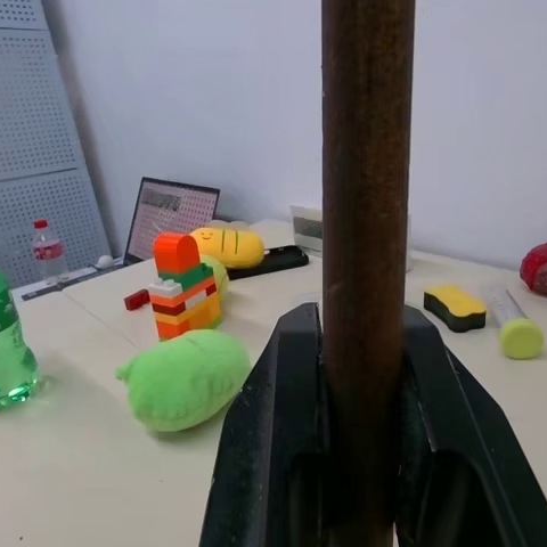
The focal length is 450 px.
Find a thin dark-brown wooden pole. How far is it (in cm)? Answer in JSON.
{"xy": [366, 33], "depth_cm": 5.7}
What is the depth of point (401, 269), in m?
0.06
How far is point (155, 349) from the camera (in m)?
0.34
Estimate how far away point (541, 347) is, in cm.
38.8
